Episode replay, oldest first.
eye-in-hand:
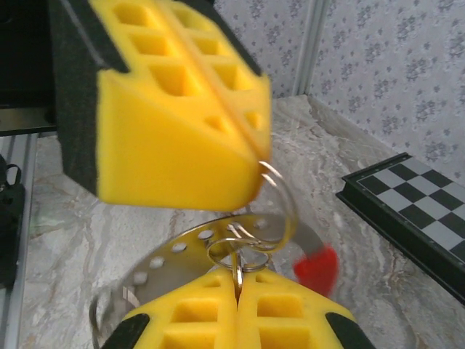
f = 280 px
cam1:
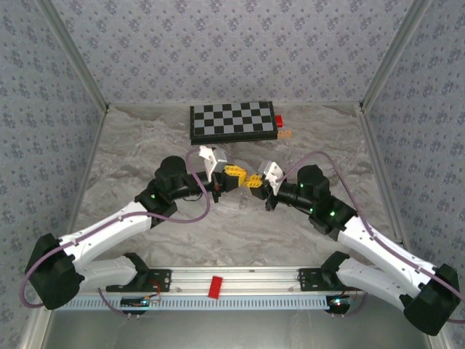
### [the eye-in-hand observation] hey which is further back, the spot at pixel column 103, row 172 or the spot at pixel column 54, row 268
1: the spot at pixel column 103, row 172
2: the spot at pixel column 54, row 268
2

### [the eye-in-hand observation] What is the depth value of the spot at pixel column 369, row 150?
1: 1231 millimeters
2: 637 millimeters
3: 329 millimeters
2

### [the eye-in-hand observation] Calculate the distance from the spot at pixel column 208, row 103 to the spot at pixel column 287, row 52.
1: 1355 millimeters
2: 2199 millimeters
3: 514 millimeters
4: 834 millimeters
4

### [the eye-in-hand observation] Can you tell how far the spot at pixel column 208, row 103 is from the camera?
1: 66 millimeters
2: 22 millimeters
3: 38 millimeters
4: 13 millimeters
1

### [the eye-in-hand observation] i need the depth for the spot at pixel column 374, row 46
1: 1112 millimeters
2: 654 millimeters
2

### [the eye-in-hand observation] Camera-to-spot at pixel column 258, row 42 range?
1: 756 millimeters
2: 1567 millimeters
1

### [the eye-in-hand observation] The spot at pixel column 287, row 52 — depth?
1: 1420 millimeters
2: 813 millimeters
2

